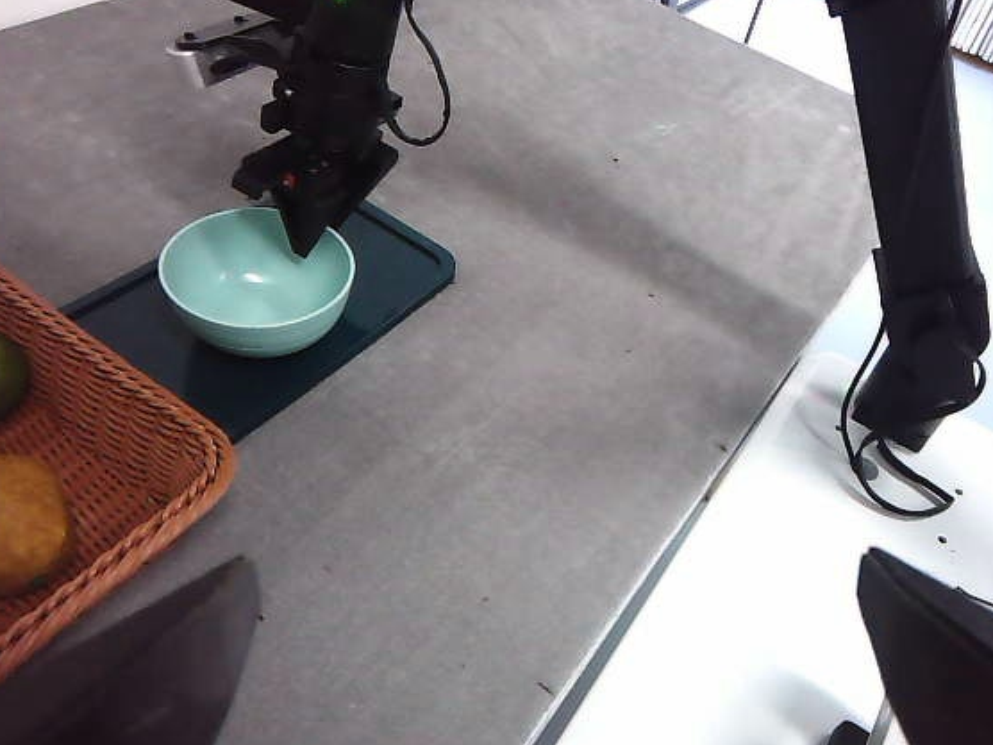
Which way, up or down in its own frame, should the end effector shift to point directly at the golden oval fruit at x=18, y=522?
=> Down.
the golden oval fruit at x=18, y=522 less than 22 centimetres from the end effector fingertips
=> No.
